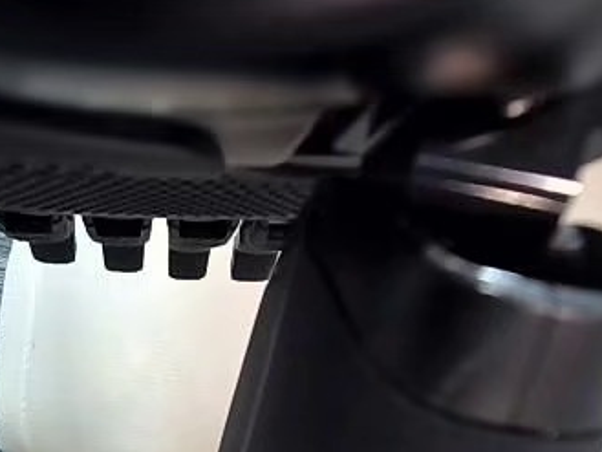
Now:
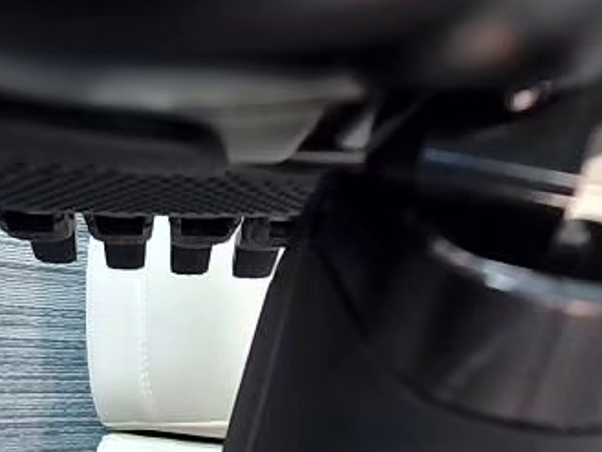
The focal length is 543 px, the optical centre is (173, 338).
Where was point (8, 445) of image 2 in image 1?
out of view
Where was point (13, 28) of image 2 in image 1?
on the gripper
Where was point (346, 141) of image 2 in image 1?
on the gripper
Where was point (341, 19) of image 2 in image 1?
on the gripper
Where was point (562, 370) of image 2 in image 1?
on the gripper
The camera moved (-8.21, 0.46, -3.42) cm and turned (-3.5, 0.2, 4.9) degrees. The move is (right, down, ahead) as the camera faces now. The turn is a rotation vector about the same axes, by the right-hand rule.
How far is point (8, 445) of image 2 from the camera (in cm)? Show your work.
Same point in image 1: out of view, so can't triangulate
Depth by eye ≈ 59.1 cm
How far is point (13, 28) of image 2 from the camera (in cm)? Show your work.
Same point in image 1: it moves with the camera, so can't triangulate
Depth by eye ≈ 4.3 cm
